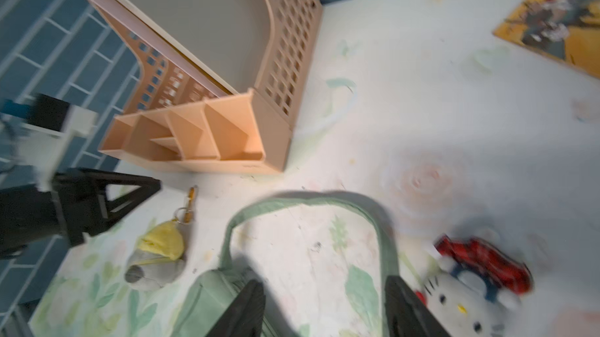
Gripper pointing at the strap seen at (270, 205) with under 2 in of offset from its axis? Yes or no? No.
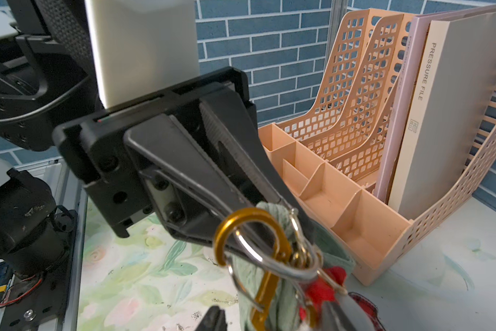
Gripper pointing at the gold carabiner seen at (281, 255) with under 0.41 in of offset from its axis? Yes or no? No.
